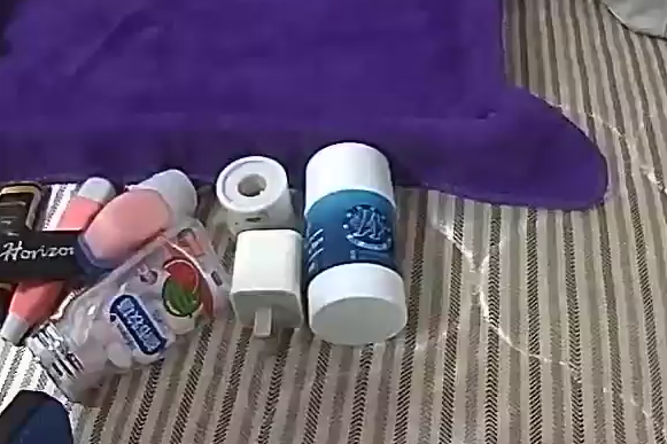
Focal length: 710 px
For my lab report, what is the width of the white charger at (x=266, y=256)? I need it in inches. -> 1.0 in
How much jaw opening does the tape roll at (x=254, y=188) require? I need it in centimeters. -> 2.9 cm
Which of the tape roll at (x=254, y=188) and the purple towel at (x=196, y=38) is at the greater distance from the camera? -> The purple towel
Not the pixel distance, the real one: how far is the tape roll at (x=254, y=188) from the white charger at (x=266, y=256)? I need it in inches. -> 1.5 in
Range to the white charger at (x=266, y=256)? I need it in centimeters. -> 26.3 cm
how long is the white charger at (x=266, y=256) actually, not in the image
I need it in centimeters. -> 4.1 cm
